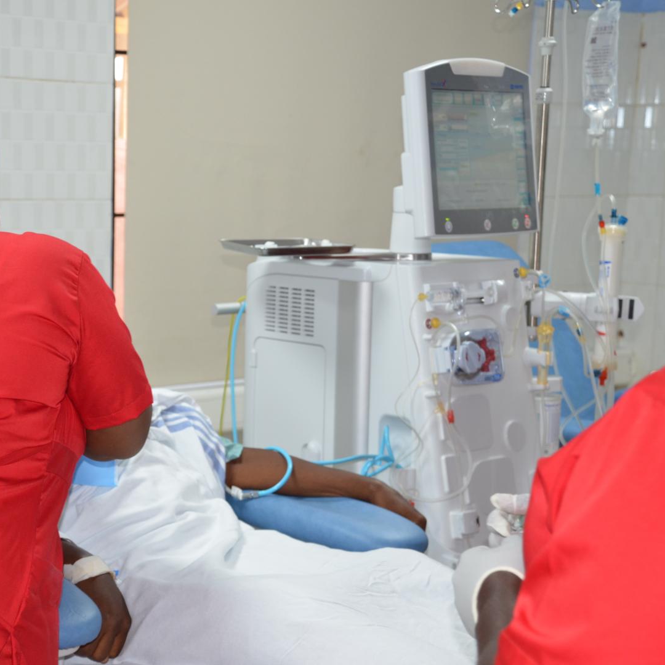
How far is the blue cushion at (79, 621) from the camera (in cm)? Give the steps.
Edges: (65, 578), (65, 654)
Actual size ≈ 10.6 cm
Apparent size = 654 - 578 = 76 px
Focal length ≈ 940 px
Distance = focal length × actual size / apparent size = 940 × 10.6 / 76 = 131.1 cm
